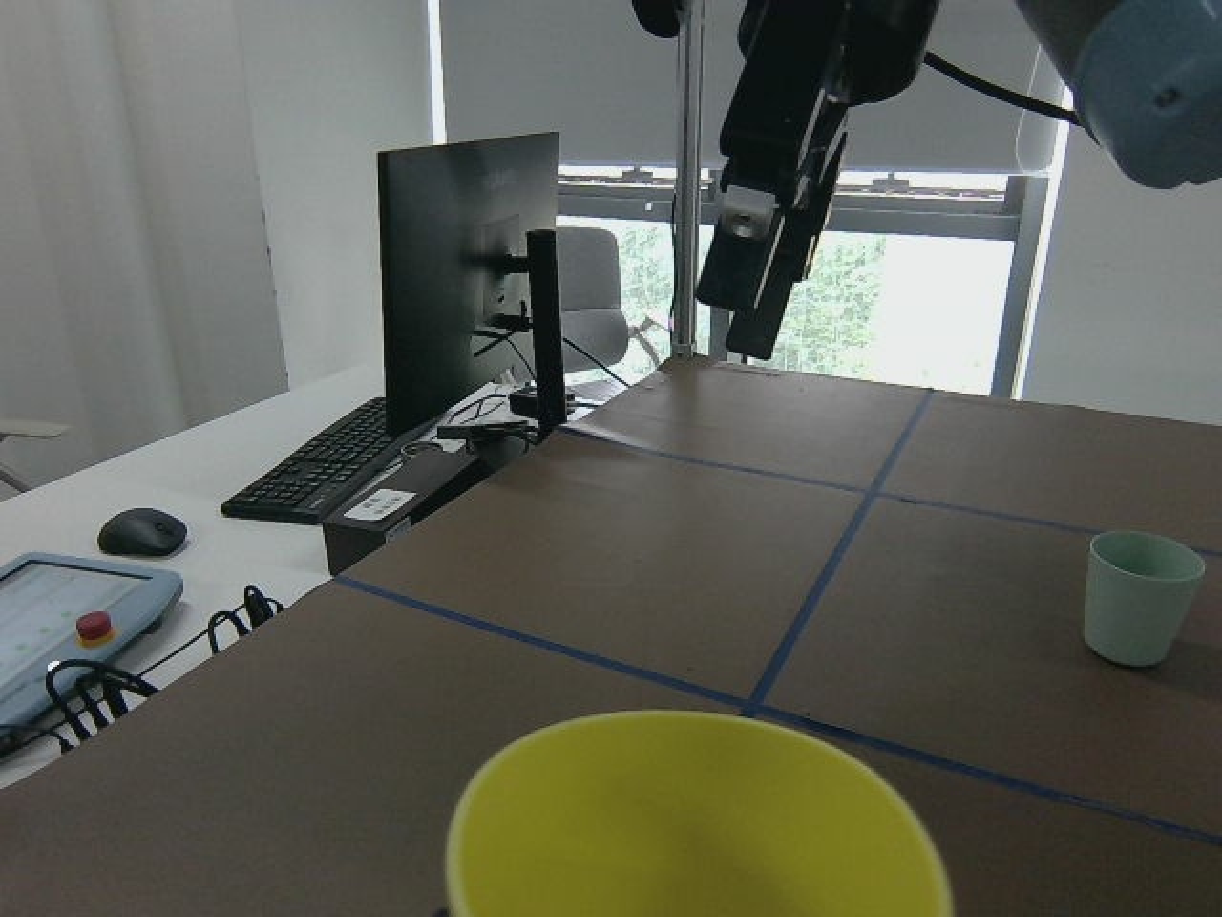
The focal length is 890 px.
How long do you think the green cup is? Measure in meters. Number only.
0.103
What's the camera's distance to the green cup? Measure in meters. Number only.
0.645
